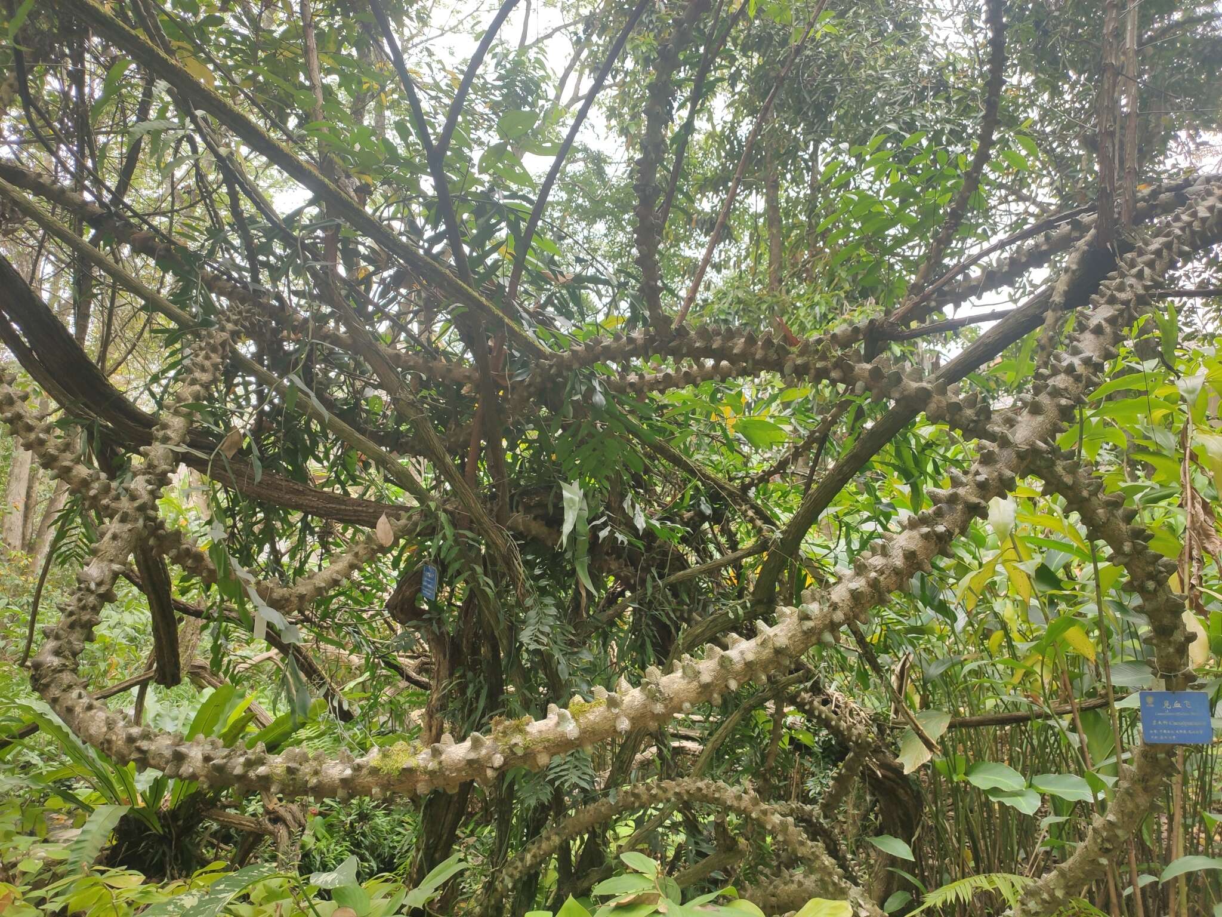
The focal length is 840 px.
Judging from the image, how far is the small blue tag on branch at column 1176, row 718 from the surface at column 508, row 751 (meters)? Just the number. 1.36
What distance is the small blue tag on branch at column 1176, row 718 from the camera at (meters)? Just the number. 1.74
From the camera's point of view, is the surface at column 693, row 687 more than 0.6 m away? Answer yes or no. yes
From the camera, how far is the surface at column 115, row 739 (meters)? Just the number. 1.67
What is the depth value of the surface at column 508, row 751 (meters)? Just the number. 1.60
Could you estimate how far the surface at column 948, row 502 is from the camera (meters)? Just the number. 1.68
